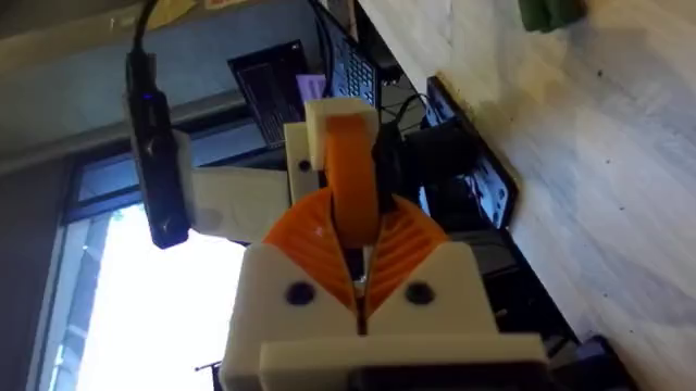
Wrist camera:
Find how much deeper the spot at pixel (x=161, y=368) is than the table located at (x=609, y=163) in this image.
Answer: approximately 233 centimetres
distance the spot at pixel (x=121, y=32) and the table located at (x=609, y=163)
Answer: approximately 321 centimetres
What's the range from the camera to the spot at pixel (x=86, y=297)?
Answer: approximately 281 centimetres
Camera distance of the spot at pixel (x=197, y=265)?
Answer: approximately 297 centimetres
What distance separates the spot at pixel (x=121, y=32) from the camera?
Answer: approximately 273 centimetres
